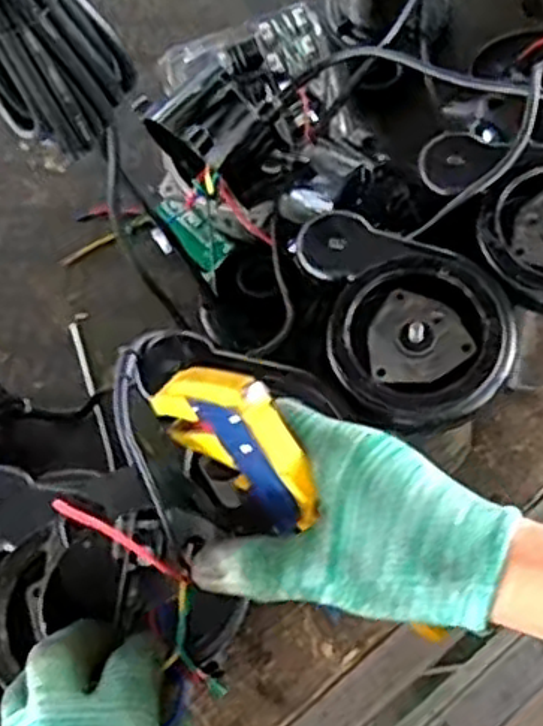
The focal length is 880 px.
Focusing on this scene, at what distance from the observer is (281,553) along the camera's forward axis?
38.4 centimetres

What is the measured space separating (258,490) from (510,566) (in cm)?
11.9

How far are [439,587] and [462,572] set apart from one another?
0.012 m

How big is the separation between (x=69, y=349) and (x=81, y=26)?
15.50 inches

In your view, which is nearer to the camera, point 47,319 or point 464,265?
point 464,265

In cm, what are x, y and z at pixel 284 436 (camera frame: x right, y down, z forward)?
(0.7, 3.3, 39.2)

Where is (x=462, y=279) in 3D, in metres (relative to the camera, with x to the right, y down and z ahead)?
(0.124, -0.054, 0.559)

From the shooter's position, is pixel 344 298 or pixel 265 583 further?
pixel 344 298

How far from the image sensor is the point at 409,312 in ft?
1.858

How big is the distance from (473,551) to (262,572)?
0.091 m

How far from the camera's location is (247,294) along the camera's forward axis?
707 mm

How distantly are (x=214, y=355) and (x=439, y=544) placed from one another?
242mm

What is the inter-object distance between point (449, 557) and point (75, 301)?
50.5 cm

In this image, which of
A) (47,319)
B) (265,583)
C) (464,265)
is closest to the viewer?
(265,583)

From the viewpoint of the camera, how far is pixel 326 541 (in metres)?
0.381

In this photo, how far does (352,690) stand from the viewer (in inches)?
25.12

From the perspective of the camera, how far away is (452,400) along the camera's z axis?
0.530 metres

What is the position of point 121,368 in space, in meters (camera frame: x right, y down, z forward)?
(-0.091, 0.004, 0.565)

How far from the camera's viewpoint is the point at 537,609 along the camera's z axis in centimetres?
36.5

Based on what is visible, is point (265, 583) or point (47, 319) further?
point (47, 319)

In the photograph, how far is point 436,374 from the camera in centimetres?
53.6

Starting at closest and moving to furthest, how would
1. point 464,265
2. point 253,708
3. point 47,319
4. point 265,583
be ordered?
point 265,583, point 464,265, point 253,708, point 47,319

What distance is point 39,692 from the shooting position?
39.0 centimetres
